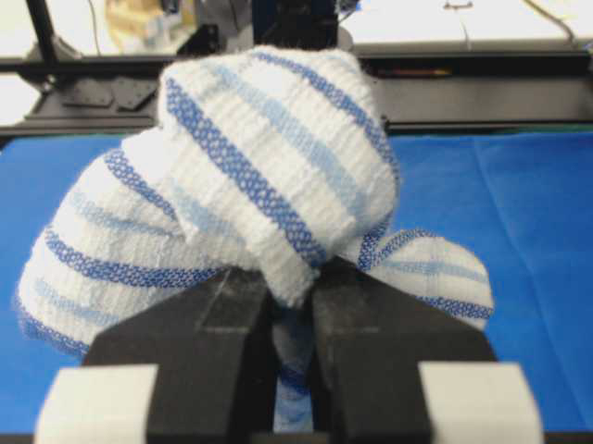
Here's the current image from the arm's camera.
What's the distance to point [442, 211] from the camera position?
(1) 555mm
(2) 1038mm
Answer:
1
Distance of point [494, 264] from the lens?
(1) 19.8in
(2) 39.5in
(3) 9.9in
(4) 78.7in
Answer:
1
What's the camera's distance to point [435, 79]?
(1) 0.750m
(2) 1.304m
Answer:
1
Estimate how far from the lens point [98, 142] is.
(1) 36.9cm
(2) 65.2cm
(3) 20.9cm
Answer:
2
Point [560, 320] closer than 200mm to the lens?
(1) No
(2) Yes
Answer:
1
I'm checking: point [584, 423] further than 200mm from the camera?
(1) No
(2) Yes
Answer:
2
